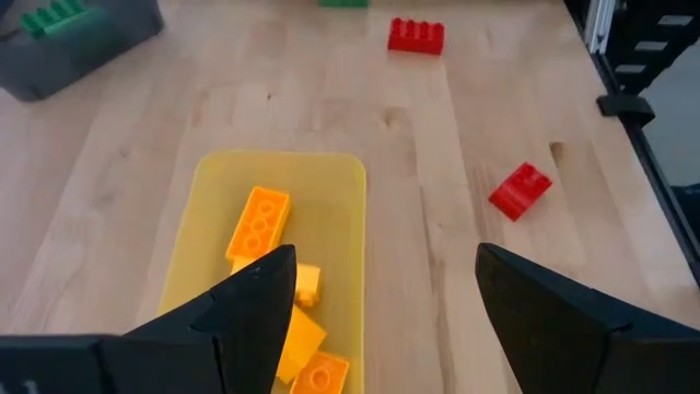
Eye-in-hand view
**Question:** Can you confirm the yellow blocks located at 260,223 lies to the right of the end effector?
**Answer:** no

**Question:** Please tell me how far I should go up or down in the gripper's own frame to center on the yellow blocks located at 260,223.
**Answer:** 2.4in down

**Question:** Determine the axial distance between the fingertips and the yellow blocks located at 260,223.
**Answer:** 6.5in

